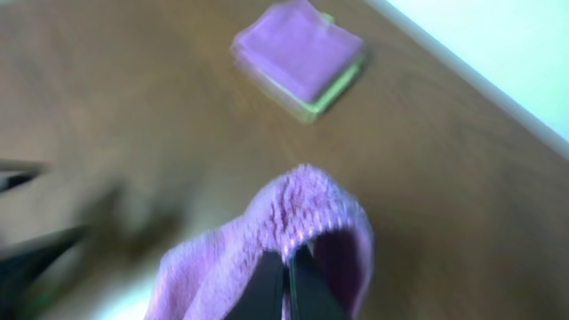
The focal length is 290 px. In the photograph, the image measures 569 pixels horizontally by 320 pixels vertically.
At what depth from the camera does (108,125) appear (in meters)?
0.450

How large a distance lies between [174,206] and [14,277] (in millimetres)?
174

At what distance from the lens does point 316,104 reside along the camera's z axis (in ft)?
1.403

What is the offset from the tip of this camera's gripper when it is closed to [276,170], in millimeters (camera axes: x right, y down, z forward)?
(-7, -18, 318)

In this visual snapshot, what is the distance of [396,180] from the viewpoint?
403 millimetres

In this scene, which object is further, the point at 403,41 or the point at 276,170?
the point at 403,41

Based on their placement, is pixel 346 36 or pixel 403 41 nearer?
pixel 346 36

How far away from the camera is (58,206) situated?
398 mm

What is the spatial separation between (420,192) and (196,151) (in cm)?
32.3

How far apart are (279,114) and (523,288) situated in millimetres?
385

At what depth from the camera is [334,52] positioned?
427 millimetres

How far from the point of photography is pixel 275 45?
1.468ft

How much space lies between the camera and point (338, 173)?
0.409m

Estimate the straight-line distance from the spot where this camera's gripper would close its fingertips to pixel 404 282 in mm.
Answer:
317

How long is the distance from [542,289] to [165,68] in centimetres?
61.8

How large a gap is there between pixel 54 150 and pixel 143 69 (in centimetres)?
18.7

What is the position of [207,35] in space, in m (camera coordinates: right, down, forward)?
(-0.136, -0.226, 0.526)

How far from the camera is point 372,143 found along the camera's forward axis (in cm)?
42.8

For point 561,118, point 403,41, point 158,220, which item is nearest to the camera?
point 158,220

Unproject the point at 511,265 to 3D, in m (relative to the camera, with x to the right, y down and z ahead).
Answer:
(0.285, 0.132, 0.354)

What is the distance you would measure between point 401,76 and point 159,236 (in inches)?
17.47

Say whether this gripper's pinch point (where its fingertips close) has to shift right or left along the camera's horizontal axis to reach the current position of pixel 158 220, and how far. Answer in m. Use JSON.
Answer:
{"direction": "left", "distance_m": 0.165}

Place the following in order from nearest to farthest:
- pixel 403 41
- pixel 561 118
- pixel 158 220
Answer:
pixel 158 220, pixel 561 118, pixel 403 41

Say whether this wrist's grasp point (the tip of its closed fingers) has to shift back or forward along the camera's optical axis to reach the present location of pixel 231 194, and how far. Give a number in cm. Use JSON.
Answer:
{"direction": "forward", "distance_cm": 30.4}

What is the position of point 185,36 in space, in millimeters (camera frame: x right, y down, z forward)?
(-177, -225, 526)

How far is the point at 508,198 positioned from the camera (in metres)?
0.389

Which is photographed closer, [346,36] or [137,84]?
[346,36]
